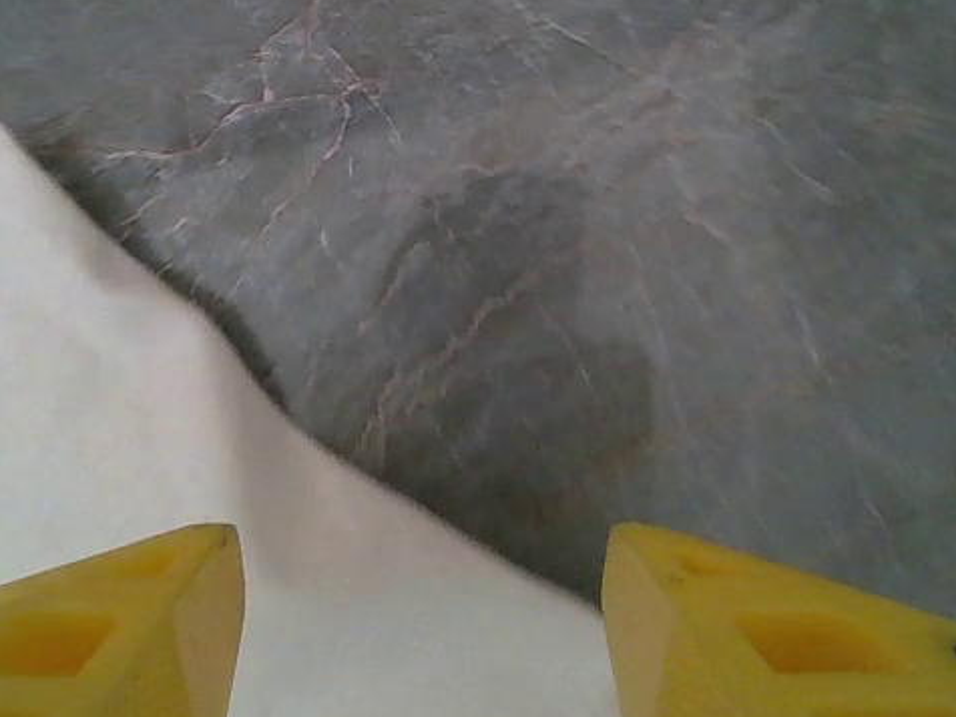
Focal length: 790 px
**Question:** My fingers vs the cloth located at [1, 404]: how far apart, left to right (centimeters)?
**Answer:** Roughly 8cm left for the cloth located at [1, 404].

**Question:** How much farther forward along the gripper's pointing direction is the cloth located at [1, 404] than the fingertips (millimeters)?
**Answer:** 54mm or so.

